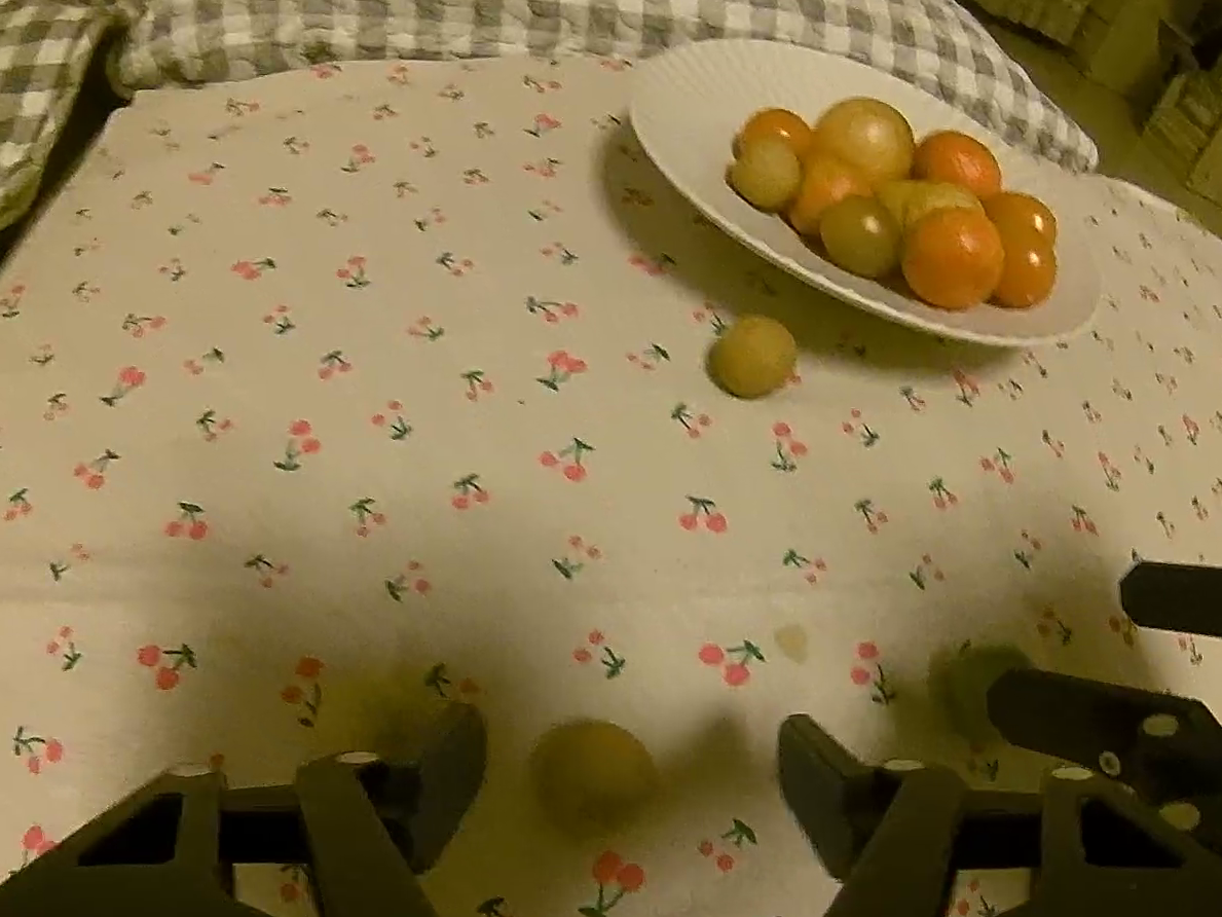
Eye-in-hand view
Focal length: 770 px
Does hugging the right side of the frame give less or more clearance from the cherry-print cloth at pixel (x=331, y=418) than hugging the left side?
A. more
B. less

A

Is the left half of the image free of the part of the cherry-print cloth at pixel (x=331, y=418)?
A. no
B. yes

A

